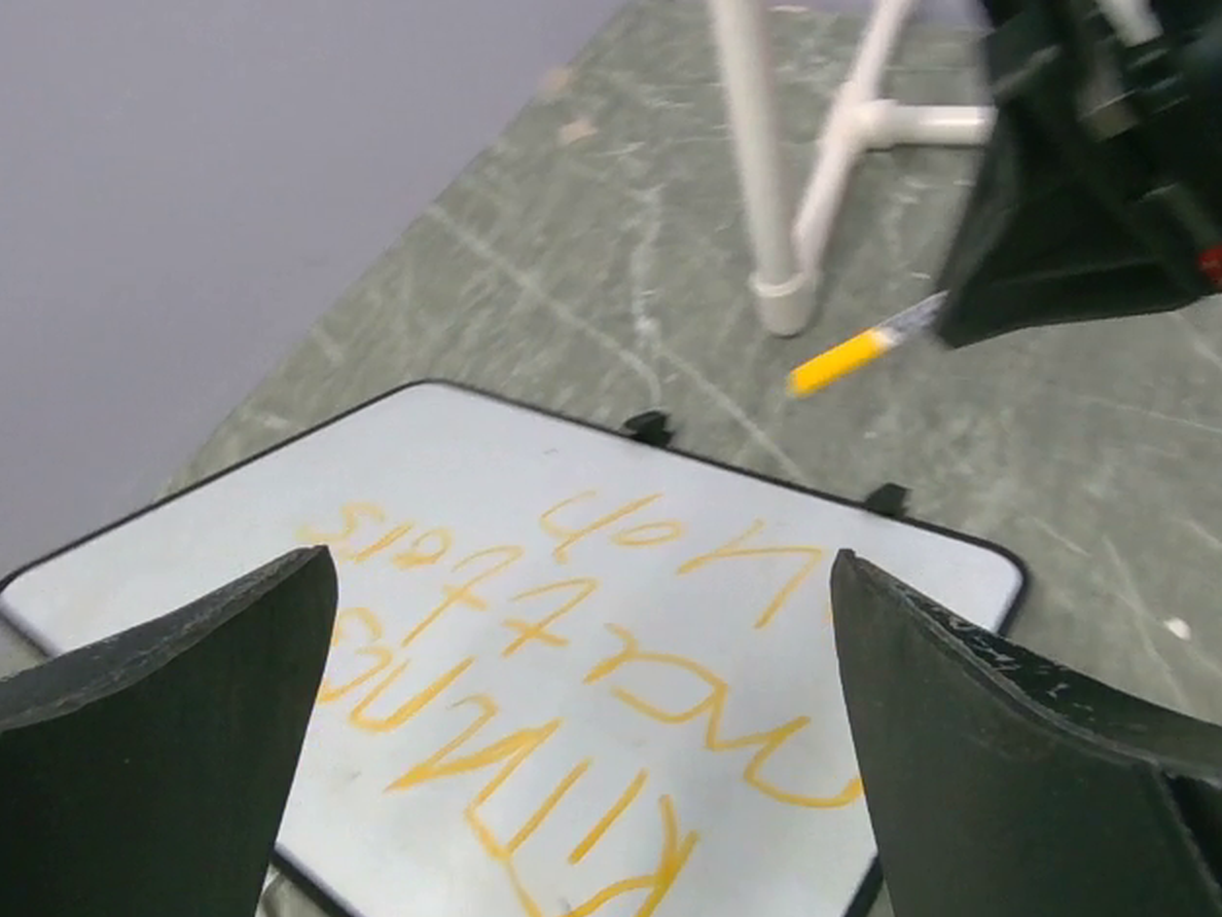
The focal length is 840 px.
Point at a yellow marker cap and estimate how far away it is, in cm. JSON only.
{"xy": [868, 345], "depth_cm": 31.1}
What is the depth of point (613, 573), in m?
0.395
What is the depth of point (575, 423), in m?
0.530
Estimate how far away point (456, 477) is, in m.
0.480
